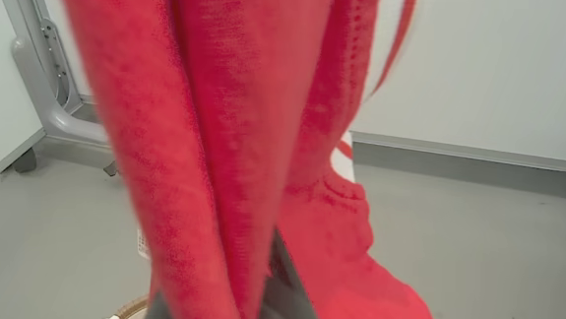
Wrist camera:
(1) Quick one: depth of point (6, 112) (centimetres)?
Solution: 74.5
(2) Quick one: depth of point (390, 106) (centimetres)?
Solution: 75.5
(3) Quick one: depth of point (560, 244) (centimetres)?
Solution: 69.8
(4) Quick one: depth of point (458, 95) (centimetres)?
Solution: 71.3
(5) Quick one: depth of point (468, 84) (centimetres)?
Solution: 70.0
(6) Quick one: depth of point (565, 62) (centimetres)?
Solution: 64.7
